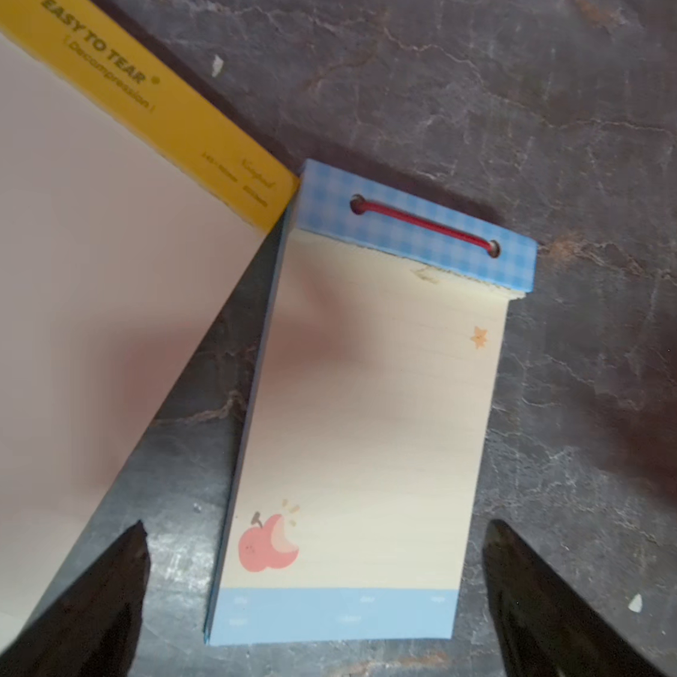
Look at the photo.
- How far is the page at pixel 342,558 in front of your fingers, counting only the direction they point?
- Roughly 0.026 metres ahead of the tips.
